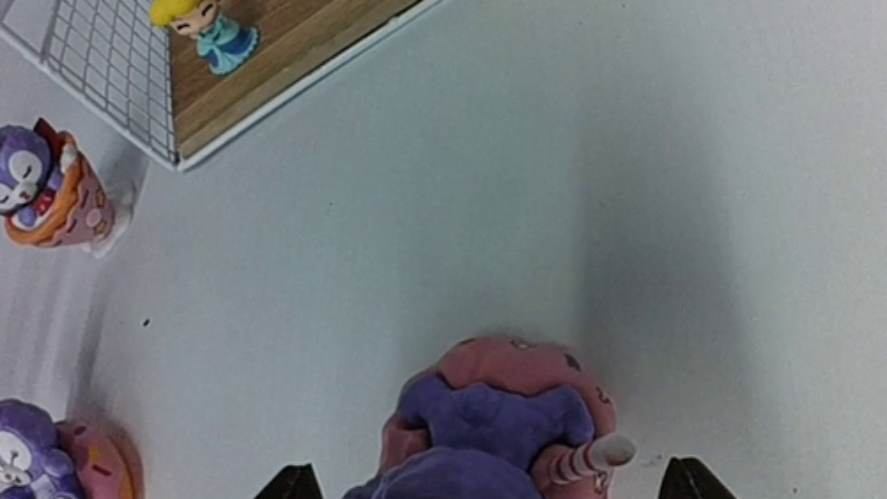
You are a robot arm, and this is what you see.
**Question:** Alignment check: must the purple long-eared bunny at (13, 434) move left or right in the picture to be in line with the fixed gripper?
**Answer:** right

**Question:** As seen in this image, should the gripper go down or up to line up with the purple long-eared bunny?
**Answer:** down

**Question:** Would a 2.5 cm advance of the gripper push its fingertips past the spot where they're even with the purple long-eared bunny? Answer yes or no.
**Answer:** no

